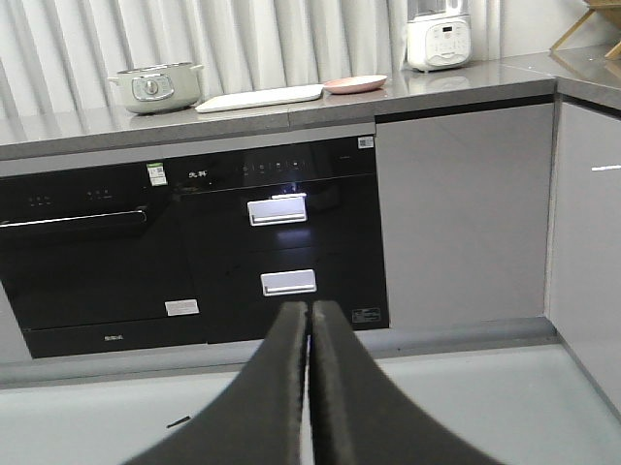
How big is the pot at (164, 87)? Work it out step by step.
Real span ≈ 23.5 cm
Edges: (122, 94), (197, 82)
Span in pixels = sqrt((197 - 122)^2 + (94 - 82)^2) = 76 px
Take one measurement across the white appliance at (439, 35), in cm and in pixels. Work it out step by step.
Real span ≈ 20.8 cm
Edges: (408, 35), (471, 35)
Span in pixels = 471 - 408 = 63 px
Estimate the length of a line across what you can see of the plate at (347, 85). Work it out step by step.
Real span ≈ 17.3 cm
Edges: (325, 88), (384, 81)
Span in pixels = sqrt((384 - 325)^2 + (88 - 81)^2) = 59 px
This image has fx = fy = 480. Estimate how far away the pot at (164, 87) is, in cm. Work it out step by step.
Distance = focal length * real span / span in pixels = 480 * 23.5 / 76 = 148.4 cm
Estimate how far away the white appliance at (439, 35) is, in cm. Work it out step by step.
Distance = focal length * real span / span in pixels = 480 * 20.8 / 63 = 158.5 cm
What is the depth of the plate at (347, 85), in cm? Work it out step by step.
Distance = focal length * real span / span in pixels = 480 * 17.3 / 59 = 140.7 cm
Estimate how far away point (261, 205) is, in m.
1.38
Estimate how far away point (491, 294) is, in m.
1.47
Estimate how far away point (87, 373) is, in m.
1.64
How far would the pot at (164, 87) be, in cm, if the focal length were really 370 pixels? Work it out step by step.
Distance = focal length * real span / span in pixels = 370 * 23.5 / 76 = 114.4 cm
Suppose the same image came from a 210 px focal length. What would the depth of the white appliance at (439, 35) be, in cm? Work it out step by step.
Distance = focal length * real span / span in pixels = 210 * 20.8 / 63 = 69.3 cm
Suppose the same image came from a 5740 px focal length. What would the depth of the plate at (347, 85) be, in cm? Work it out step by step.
Distance = focal length * real span / span in pixels = 5740 * 17.3 / 59 = 1683.1 cm
